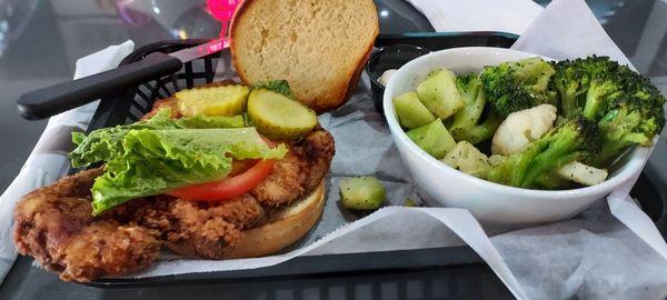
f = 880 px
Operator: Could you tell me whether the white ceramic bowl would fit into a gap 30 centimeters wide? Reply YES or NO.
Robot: YES
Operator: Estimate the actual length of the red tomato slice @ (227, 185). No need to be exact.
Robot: around 7 centimeters
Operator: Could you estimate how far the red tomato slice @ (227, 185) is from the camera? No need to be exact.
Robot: around 53 centimeters
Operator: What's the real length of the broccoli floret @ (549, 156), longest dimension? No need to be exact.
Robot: around 7 centimeters
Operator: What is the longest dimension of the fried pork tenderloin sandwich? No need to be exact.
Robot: around 20 centimeters
